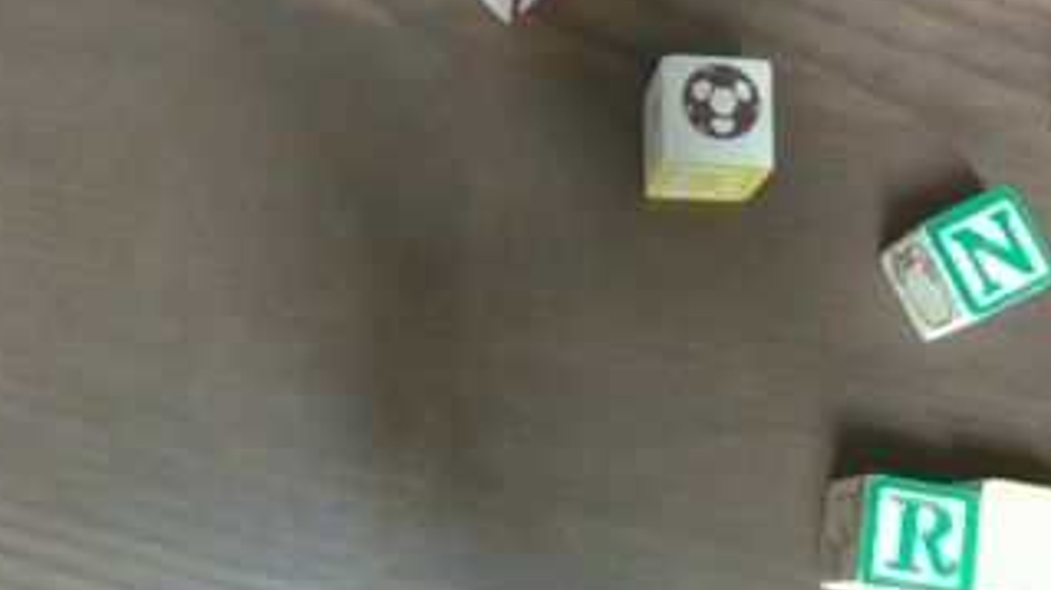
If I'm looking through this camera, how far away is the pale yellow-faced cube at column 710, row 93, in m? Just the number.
0.283

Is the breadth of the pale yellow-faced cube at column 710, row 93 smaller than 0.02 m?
No

